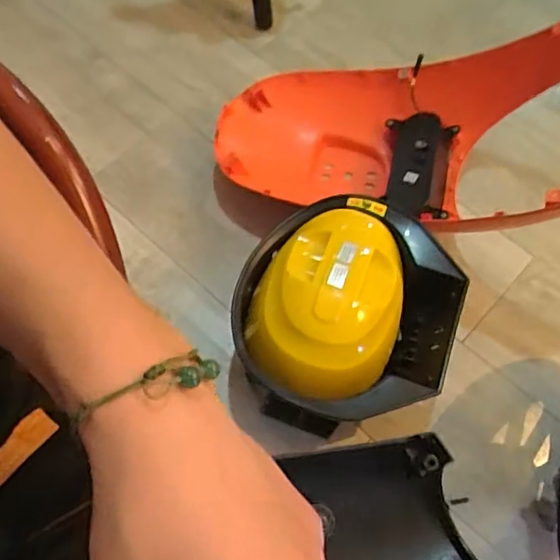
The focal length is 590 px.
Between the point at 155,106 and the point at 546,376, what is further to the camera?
the point at 155,106

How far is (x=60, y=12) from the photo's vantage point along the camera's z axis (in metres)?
1.104

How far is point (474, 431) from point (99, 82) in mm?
868

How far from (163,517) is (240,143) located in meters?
0.812

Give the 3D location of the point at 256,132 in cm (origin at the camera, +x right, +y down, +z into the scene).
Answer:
(-3.7, -23.4, 94.4)

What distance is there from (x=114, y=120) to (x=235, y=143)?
0.807 feet

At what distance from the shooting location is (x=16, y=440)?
33.0cm

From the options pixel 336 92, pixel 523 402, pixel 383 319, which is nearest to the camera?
pixel 383 319

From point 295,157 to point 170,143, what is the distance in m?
0.216

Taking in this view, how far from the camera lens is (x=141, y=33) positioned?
1.099m

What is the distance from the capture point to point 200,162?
3.212 ft

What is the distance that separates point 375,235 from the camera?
0.785 m

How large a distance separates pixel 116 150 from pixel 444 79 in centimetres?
55.4

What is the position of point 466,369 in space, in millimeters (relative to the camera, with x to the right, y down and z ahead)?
(268, 128, 829)

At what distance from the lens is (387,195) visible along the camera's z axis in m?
0.913

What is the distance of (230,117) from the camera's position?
0.951 m

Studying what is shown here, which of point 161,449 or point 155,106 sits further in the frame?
point 155,106

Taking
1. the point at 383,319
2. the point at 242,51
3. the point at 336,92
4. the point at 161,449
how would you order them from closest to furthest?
the point at 161,449 < the point at 383,319 < the point at 336,92 < the point at 242,51

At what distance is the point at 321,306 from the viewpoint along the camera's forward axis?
70.5 centimetres

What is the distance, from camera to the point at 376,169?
98.7 centimetres

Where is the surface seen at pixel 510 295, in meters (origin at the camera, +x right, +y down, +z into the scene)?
(0.355, 0.023, 0.891)

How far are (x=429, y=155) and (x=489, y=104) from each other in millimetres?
129

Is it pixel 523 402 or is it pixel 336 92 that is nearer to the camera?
pixel 523 402
